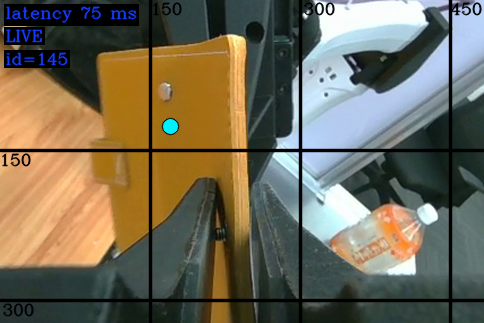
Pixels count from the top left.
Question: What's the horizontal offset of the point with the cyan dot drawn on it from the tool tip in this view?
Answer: 21mm left

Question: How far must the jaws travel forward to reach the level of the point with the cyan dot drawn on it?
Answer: 17mm

